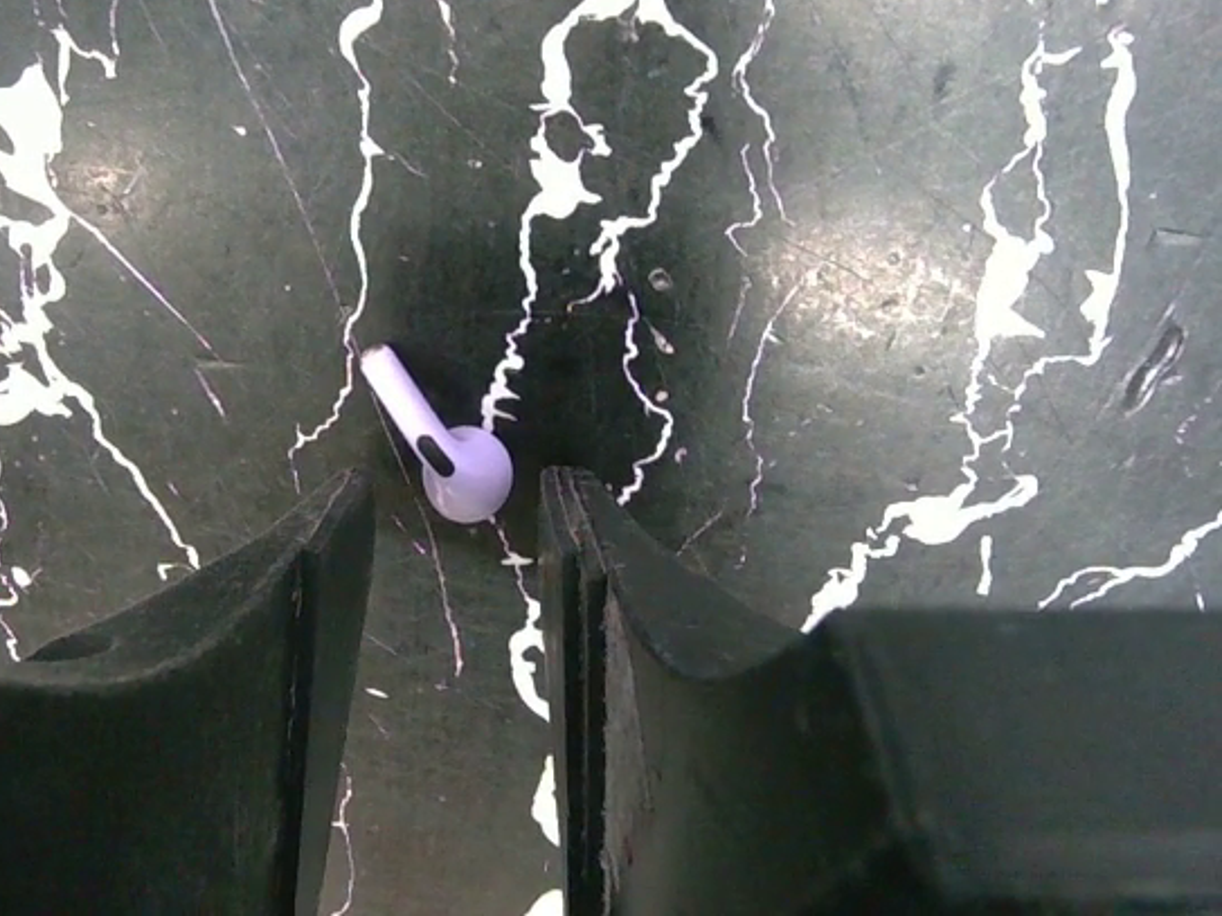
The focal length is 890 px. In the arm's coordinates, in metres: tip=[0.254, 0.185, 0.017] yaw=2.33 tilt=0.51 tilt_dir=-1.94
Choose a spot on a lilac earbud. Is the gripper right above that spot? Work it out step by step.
Lilac earbud: at (464, 460)
Spot straight below the gripper: (455, 483)
Offset right in the picture ≈ 0.003 m
Offset up in the picture ≈ 0.009 m
Picture right, in the arm's axes = (cos(yaw), sin(yaw)) = (cos(2.33), sin(2.33)) = (-0.688, 0.725)
Picture up, in the arm's axes = (-sin(yaw), cos(yaw)) = (-0.725, -0.688)
Move = offset right × picture right + offset up × picture up = 0.003 × (-0.688, 0.725) + 0.009 × (-0.725, -0.688) = (-0.009, -0.004) m
Goal = tip + move = (0.254, 0.185) + (-0.009, -0.004) = (0.245, 0.181) m
Distance to move = √((-0.009)² + (-0.004)²) = 0.010 m
Lined up (within 0.02 m)? 0.010 < 0.02, so yes
